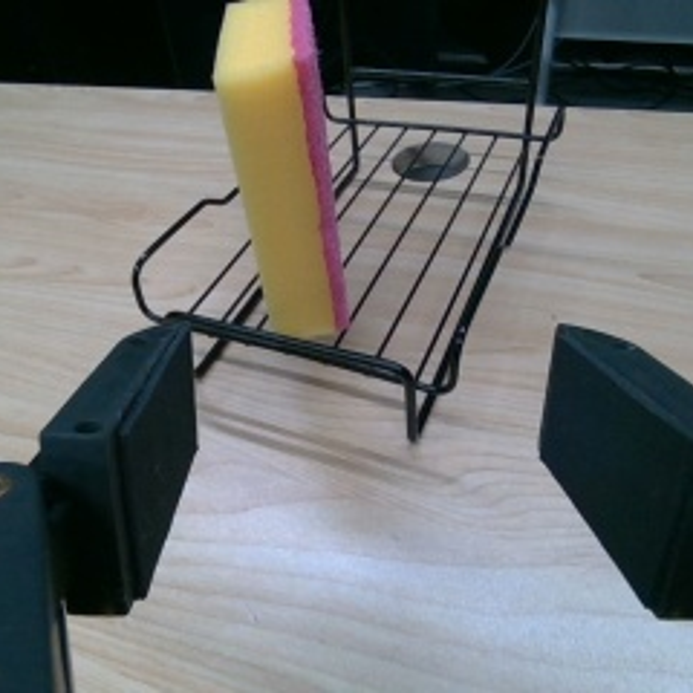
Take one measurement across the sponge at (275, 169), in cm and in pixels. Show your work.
Physical size ≈ 2.9 cm
Opposite edges: (239, 174), (328, 162)
Size in pixels = √((328 - 239)² + (174 - 162)²) = 90 px
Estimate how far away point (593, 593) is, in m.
0.20
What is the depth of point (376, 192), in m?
0.39
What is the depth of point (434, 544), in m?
0.22
